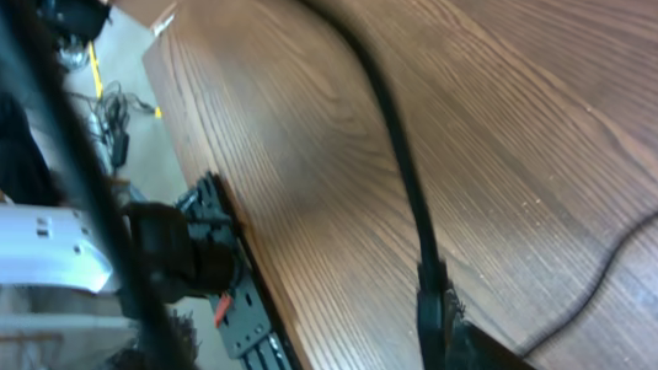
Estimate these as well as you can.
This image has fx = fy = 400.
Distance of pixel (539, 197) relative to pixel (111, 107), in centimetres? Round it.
287cm
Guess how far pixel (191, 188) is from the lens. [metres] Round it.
0.56m
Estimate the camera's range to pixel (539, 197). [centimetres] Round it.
34cm
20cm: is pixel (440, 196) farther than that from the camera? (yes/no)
Yes
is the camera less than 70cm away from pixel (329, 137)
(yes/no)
Yes
